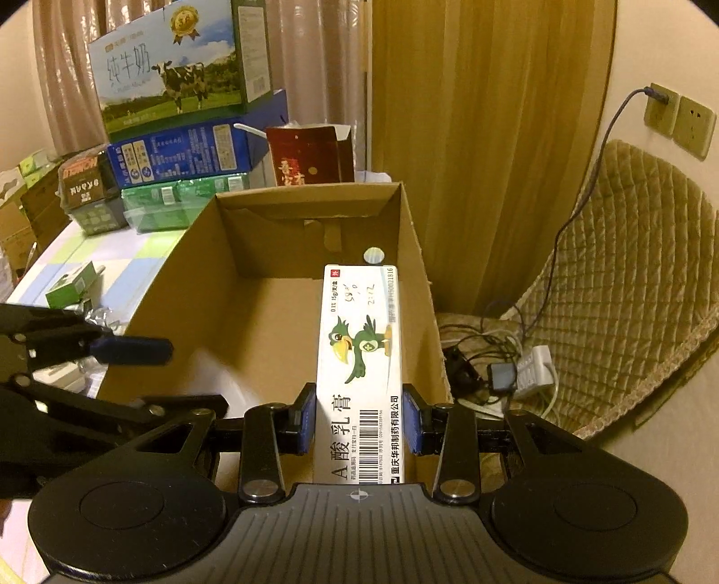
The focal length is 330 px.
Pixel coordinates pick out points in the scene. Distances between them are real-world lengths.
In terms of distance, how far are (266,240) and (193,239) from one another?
0.102 meters

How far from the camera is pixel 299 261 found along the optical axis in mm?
407

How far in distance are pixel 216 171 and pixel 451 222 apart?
0.515 meters

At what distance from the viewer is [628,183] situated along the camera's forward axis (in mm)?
413

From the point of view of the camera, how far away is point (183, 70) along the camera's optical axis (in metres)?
0.328

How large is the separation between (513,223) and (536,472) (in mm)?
784

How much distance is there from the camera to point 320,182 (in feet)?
1.427

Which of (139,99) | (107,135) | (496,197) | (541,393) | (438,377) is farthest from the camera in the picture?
(496,197)

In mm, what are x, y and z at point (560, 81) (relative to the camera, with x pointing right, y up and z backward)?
(404, 461, -464)

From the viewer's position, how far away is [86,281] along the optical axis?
0.407 metres

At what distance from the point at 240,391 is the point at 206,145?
361 mm

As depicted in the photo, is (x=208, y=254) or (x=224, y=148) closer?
(x=208, y=254)

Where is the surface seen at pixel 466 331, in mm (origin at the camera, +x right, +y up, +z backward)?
(255, -46, -763)

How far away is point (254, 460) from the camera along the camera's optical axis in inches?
2.63

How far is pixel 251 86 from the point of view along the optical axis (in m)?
0.381

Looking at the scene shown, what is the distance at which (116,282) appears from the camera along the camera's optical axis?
444 mm

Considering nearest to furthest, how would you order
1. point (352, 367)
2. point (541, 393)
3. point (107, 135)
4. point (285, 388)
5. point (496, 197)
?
point (352, 367), point (285, 388), point (107, 135), point (541, 393), point (496, 197)

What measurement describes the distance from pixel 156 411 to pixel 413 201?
679mm

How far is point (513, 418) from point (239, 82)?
47.0 centimetres

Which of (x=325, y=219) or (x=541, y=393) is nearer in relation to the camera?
(x=325, y=219)

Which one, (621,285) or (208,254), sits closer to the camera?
(208,254)

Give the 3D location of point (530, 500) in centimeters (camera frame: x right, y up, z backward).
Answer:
(3.2, -3.5, -4.9)

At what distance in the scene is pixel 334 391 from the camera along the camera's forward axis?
5.31 inches
